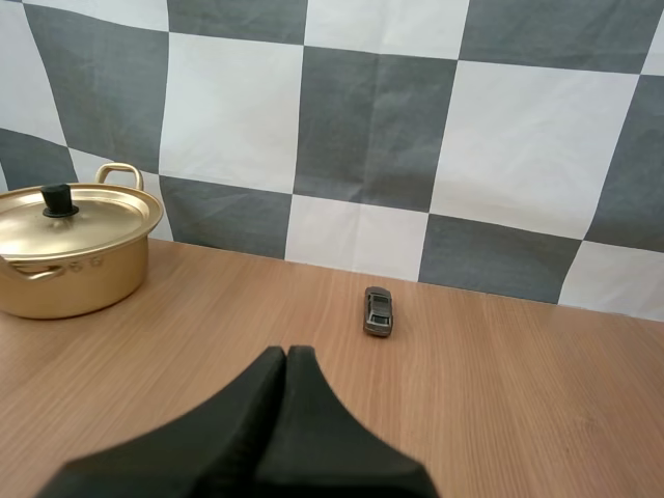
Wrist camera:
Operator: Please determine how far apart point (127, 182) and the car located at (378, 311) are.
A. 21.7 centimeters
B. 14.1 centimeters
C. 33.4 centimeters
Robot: C
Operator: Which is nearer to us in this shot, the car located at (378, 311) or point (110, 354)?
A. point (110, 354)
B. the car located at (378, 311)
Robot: A
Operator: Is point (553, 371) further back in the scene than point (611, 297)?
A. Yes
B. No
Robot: B
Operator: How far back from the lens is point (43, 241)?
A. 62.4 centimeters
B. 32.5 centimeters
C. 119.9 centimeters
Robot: B
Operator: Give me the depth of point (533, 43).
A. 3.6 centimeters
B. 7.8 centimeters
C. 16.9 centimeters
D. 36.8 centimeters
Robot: D
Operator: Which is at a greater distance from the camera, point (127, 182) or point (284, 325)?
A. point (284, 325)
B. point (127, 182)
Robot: B
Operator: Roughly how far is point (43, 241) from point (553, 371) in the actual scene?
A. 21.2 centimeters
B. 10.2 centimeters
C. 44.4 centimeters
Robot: C
